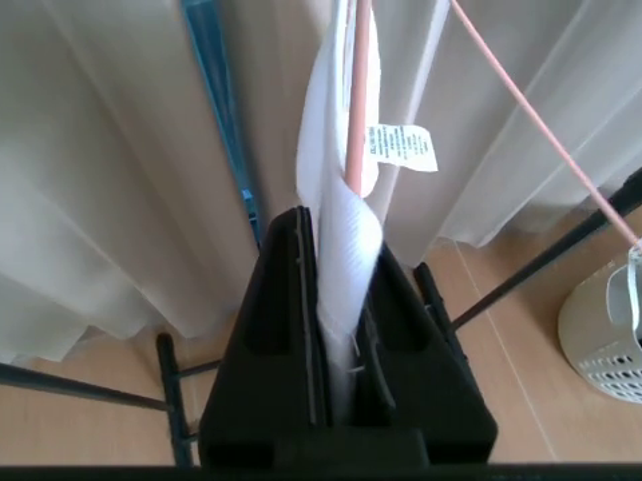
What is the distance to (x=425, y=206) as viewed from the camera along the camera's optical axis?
91.1 cm

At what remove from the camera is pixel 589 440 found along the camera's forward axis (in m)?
1.122

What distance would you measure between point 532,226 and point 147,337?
117.2 cm

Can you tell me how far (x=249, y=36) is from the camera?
0.407 meters

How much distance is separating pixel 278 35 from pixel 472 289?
105.9cm

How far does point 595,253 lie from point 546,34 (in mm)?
1033

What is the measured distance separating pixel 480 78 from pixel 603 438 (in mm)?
1018

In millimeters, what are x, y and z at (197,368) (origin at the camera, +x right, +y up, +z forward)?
(-344, -355, 1177)

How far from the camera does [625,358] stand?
96.2 cm

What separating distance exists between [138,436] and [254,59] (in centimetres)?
111.0

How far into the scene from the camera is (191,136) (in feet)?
1.718

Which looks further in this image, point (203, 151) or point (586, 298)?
point (586, 298)

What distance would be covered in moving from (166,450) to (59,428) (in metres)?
0.326

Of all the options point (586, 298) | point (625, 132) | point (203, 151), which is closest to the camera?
point (203, 151)

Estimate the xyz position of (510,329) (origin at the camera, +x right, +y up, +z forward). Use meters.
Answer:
(0.526, -0.249, 1.252)

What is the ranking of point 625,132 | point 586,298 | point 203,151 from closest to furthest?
1. point 203,151
2. point 625,132
3. point 586,298

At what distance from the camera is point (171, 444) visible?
110.6cm

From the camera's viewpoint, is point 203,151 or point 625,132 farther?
point 625,132

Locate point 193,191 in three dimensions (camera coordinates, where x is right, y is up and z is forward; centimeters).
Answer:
(-19.6, 7.4, 65.0)

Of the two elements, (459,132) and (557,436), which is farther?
(557,436)

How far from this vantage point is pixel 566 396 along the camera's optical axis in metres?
1.168

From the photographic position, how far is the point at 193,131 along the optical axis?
1.691 ft

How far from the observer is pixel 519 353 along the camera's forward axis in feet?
3.997
